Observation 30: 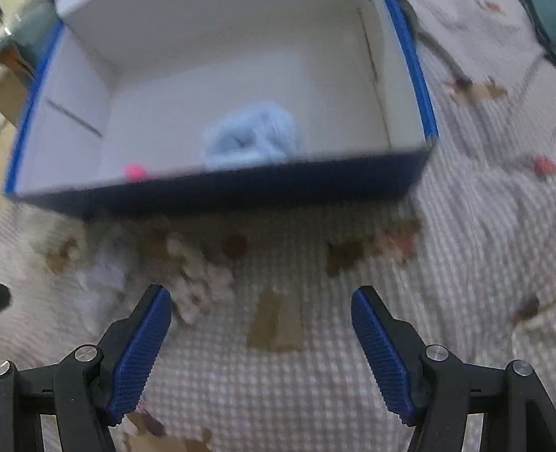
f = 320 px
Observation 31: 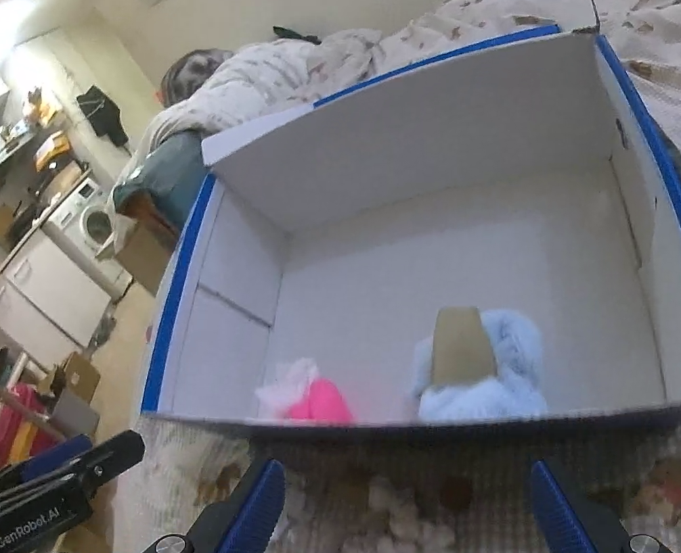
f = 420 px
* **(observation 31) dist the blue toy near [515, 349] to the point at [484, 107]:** 17.9 cm
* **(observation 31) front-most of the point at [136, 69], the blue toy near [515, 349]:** the blue toy near [515, 349]
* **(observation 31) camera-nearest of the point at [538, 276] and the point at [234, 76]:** the point at [538, 276]
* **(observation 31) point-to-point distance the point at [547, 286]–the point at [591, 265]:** 3.6 cm
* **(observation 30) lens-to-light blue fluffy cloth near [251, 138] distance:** 22.8 cm
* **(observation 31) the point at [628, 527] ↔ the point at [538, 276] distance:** 17.9 cm
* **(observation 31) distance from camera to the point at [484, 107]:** 27.5 cm
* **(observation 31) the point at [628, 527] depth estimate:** 13.5 cm
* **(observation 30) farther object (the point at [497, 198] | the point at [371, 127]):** the point at [371, 127]
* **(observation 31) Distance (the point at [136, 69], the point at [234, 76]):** 305.3 cm
